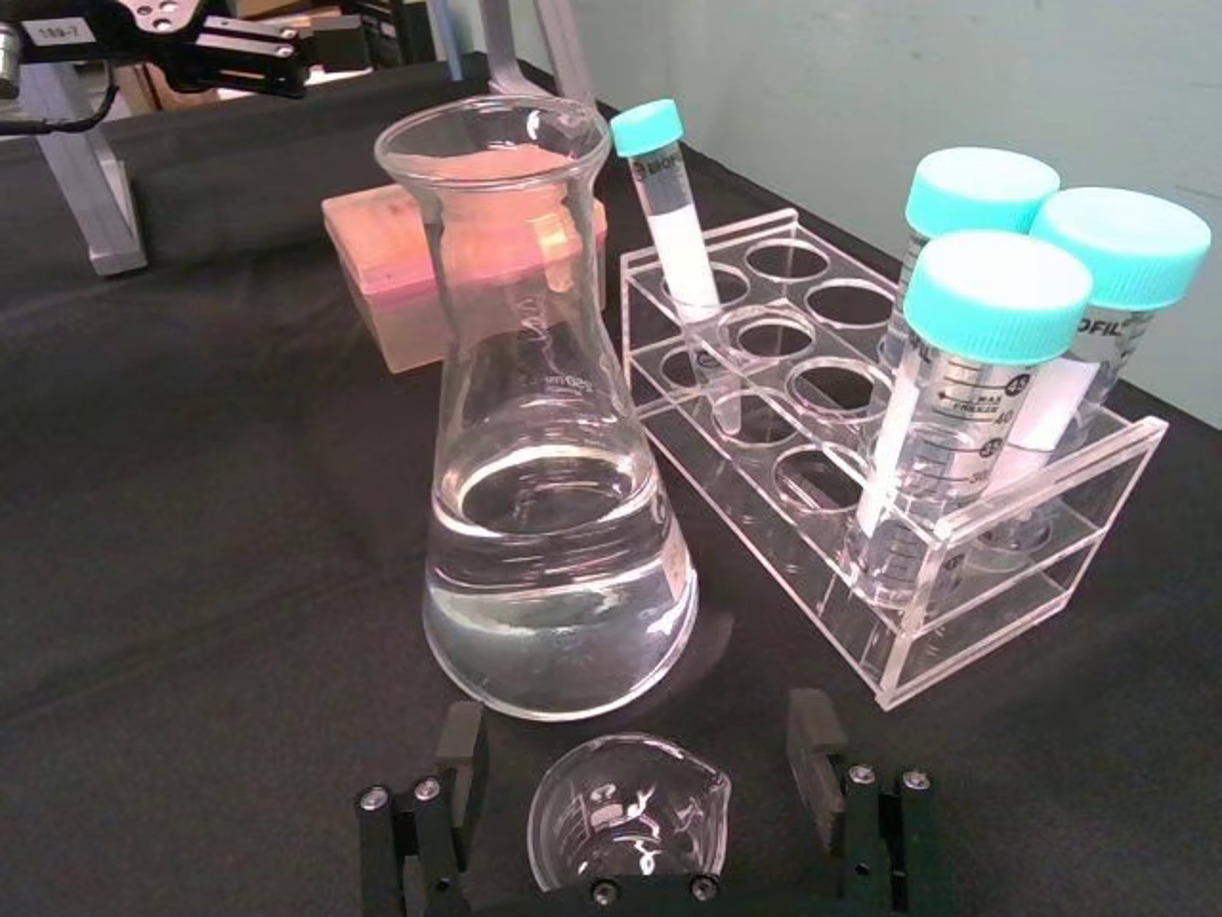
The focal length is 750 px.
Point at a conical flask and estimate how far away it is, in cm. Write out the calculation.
Pixel: (558, 572)
Opposite edges: (509, 98), (572, 718)
Span in the image = √((572 − 509)² + (718 − 98)²) = 623 px
Physical span ≈ 15.7 cm
Distance = focal length × physical span / span in the image = 750 × 15.7 / 623 = 18.9 cm
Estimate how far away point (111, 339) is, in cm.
37.9
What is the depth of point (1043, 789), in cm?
19.6
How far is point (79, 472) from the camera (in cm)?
30.5
